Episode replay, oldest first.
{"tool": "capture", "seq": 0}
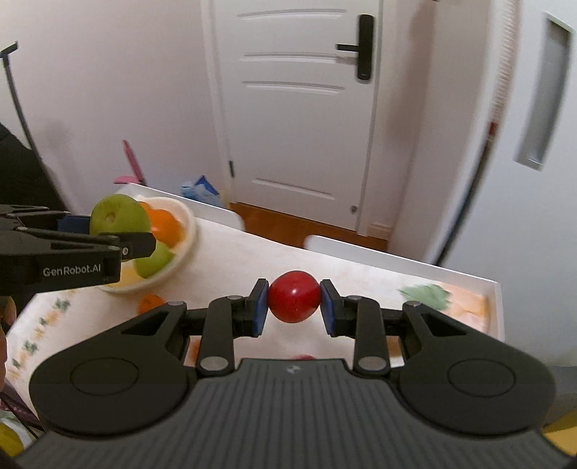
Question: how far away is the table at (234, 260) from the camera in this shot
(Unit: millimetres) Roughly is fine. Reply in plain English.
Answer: Along the camera's viewing axis, the table at (234, 260) is 370 millimeters out.

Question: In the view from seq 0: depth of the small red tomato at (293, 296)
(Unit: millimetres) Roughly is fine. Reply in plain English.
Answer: In camera coordinates, the small red tomato at (293, 296) has a depth of 124 millimeters.

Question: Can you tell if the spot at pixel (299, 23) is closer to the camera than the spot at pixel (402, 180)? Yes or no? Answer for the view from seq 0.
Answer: Yes.

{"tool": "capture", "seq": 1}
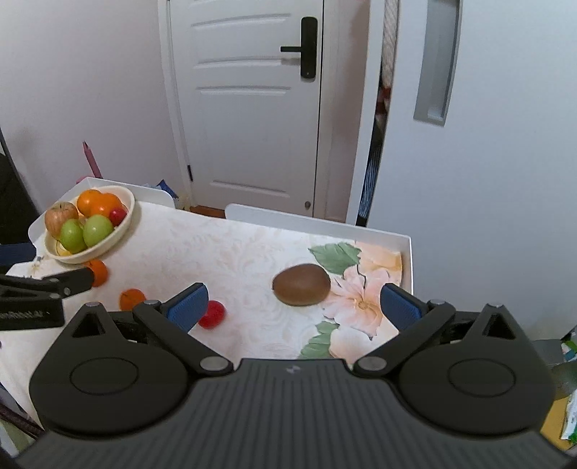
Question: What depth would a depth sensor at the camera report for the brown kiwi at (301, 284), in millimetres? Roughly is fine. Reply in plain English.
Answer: In this image, the depth of the brown kiwi at (301, 284) is roughly 292 millimeters.

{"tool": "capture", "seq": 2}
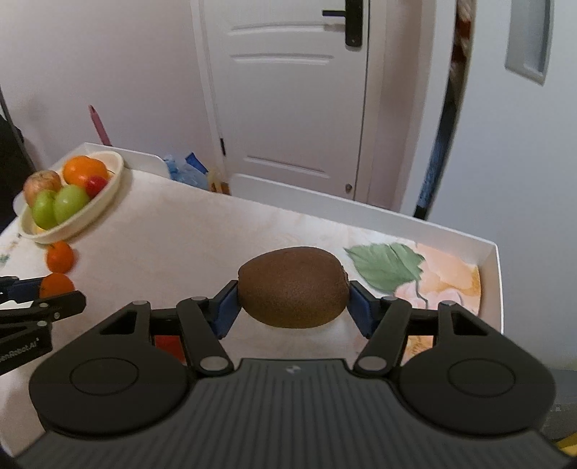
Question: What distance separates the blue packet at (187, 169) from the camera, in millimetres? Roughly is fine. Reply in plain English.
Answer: The blue packet at (187, 169) has a depth from the camera of 1006 millimeters.

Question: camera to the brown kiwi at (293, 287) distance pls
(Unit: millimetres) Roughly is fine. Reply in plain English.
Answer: The estimated depth of the brown kiwi at (293, 287) from the camera is 116 millimeters.

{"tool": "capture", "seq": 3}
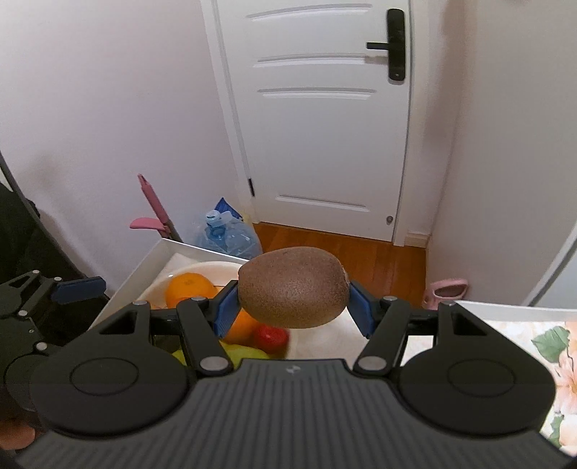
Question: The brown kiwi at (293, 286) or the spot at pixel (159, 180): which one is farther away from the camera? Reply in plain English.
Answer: In this photo, of the brown kiwi at (293, 286) and the spot at pixel (159, 180), the more distant one is the spot at pixel (159, 180).

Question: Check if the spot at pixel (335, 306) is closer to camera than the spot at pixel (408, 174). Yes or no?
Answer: Yes.

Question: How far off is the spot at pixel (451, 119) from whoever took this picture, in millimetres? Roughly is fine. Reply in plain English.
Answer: Seen from the camera, the spot at pixel (451, 119) lies at a depth of 843 millimeters.

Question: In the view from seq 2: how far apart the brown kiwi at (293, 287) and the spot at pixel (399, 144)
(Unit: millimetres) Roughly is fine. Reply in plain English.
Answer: A straight line from the brown kiwi at (293, 287) to the spot at pixel (399, 144) would be 1075 millimeters long.

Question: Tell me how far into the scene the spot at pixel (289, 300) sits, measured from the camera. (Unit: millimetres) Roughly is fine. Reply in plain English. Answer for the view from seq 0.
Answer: The z-distance from the camera to the spot at pixel (289, 300) is 124 millimeters.

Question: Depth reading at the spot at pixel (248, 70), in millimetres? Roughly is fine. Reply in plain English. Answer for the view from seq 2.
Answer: Seen from the camera, the spot at pixel (248, 70) lies at a depth of 1075 millimeters.

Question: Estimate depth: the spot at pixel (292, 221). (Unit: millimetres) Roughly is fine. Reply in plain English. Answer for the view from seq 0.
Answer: The spot at pixel (292, 221) has a depth from the camera of 1574 millimeters.

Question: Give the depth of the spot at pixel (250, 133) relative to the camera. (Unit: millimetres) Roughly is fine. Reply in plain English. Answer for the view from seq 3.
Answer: The estimated depth of the spot at pixel (250, 133) from the camera is 1210 millimeters.

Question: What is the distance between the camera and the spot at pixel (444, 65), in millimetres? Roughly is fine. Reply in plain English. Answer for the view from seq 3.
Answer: The camera is separated from the spot at pixel (444, 65) by 721 millimeters.

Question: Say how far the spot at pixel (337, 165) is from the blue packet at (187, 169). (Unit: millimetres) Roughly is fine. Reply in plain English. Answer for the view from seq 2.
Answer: A straight line from the spot at pixel (337, 165) to the blue packet at (187, 169) would be 674 millimeters long.

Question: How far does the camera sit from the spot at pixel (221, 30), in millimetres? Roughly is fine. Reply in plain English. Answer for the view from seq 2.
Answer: The camera sees the spot at pixel (221, 30) at a depth of 973 millimeters.

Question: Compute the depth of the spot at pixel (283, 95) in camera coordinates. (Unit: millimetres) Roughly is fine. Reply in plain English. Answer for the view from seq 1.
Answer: The distance between the lens and the spot at pixel (283, 95) is 1104 millimeters.

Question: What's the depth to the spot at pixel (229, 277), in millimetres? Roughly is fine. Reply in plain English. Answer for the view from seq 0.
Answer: Seen from the camera, the spot at pixel (229, 277) lies at a depth of 349 millimeters.

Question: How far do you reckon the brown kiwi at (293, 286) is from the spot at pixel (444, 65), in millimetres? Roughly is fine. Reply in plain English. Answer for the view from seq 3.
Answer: Measured in 3D, the distance from the brown kiwi at (293, 286) to the spot at pixel (444, 65) is 1003 millimeters.

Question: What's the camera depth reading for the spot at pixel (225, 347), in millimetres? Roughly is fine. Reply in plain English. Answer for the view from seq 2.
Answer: The estimated depth of the spot at pixel (225, 347) from the camera is 178 millimeters.

